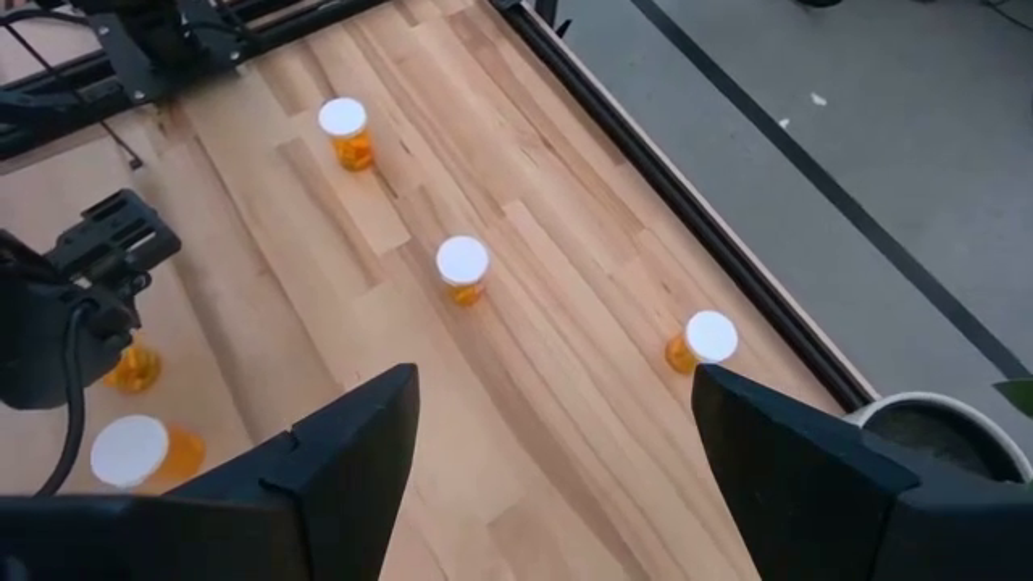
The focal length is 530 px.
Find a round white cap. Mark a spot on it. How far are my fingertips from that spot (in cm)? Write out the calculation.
Where the fingertips would meet: at (564, 383), depth ≈ 10.9 cm
Round white cap: at (712, 338), depth ≈ 44.8 cm
Forward = object depth − fingertip depth = 44.8 − 10.9 = 33.9 cm
Right of the fingertips ≈ 16.0 cm
Down from the fingertips ≈ 1.9 cm
Distance = √(forward² + right² + down²) = √(33.9² + 16.0² + 1.9²) = 37.5 cm
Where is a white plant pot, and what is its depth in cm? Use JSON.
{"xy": [933, 401], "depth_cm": 36.6}
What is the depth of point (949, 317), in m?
1.479
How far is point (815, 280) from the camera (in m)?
1.499
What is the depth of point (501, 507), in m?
0.450
